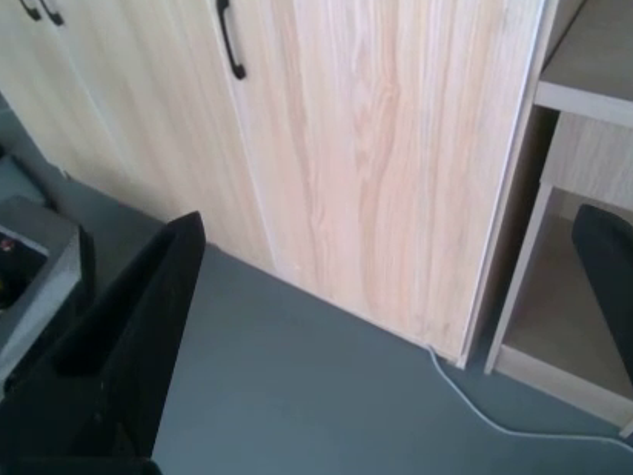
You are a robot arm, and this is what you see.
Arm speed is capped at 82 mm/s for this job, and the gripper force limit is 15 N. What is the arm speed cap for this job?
82 mm/s
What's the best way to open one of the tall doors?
Grip its black handle and pull gently.
What's the distance between the spot at pixel [524, 340] and the floor seen at [308, 408]?
In the real scene, the spot at pixel [524, 340] and the floor seen at [308, 408] are separated by 42.2cm, point to point.
how far apart the cabinet seen at [371, 116] and the spot at pixel [349, 91]
The distance of the cabinet seen at [371, 116] from the spot at pixel [349, 91] is about 4.1cm.
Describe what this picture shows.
A gripper's dark fingers frame a view of light wood cupboards with black handles, an open shelf unit to the right, and a pale cable on a grey floor.
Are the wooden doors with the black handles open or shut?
The wooden doors are shut.
